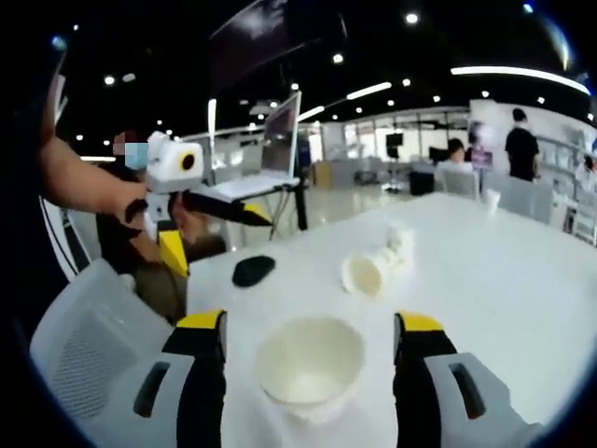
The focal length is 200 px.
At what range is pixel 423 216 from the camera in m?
0.61

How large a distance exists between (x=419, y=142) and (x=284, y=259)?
580.6 cm

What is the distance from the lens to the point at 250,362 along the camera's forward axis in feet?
0.62

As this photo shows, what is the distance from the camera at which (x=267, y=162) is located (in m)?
0.67

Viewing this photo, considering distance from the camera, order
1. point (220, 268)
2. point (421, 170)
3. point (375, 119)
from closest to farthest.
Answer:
point (220, 268), point (421, 170), point (375, 119)

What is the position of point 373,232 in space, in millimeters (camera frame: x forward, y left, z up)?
(520, -181, -16)

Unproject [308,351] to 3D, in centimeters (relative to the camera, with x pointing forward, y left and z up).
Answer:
(11.7, -0.1, -8.6)

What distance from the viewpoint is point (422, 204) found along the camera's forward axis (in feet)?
2.44

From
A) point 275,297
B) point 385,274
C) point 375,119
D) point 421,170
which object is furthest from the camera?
point 375,119

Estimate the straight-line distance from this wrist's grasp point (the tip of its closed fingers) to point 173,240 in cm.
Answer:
14.1

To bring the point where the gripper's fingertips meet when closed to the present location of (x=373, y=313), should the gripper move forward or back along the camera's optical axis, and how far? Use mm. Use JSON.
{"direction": "forward", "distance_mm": 126}

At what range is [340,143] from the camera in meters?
5.31

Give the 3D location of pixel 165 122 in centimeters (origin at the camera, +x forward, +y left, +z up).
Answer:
(374.7, 384.4, 282.5)

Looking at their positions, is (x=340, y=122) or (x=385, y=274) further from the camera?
(x=340, y=122)

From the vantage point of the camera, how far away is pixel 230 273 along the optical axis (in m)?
0.39

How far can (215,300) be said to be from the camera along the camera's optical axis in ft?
1.00

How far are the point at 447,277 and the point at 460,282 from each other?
29 millimetres

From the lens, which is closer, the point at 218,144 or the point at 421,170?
the point at 421,170

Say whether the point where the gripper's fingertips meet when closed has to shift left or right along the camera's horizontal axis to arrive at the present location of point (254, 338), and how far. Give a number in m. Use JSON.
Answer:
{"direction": "left", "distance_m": 0.082}

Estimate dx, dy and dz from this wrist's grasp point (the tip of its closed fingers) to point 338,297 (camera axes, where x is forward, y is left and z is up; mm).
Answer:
(170, -37, -56)

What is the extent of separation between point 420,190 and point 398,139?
4.100 feet

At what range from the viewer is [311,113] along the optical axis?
515.8cm

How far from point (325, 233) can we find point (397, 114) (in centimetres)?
581.9

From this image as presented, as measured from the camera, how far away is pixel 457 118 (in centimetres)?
346.6

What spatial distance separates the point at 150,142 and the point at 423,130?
603.8 centimetres

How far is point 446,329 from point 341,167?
5253 mm
